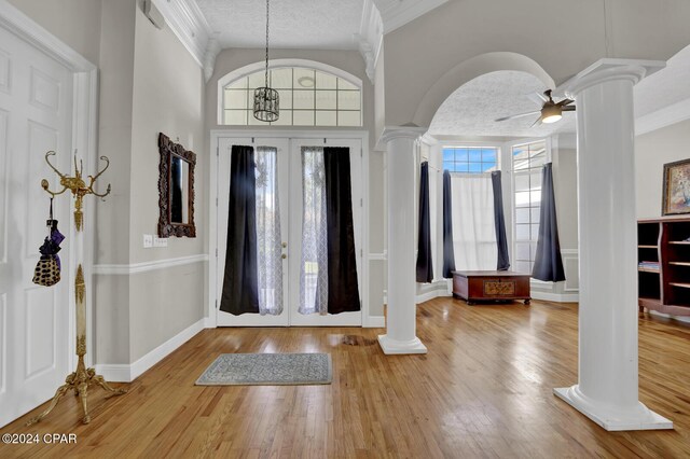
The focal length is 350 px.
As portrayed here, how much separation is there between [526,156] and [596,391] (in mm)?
5648

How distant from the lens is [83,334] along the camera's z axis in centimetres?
237

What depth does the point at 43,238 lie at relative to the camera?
2414 mm

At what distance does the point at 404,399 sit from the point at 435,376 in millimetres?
520

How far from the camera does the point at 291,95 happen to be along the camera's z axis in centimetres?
460

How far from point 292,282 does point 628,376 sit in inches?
132

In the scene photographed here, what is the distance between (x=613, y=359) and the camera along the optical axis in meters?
2.12

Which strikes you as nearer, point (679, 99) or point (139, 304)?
point (139, 304)

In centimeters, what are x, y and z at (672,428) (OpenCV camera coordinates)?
(195, 119, 207)

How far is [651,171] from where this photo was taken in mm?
5328

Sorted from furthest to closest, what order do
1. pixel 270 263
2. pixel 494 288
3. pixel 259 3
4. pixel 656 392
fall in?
pixel 494 288 → pixel 270 263 → pixel 259 3 → pixel 656 392

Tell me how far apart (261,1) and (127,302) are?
10.6 feet

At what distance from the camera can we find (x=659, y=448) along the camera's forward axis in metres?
1.89

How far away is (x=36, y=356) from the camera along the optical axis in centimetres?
236

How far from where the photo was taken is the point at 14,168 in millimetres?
2182

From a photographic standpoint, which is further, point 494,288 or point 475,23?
point 494,288

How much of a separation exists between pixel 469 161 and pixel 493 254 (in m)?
1.95

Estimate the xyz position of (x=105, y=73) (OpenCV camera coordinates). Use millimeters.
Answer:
(-1964, -1276, 2840)

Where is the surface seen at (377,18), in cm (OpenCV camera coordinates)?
(35, -227, 374)

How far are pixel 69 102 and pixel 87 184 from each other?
24.9 inches

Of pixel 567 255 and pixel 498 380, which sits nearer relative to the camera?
pixel 498 380

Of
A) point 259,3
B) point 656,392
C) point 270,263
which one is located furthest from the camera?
point 270,263

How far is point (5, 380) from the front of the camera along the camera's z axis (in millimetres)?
2139
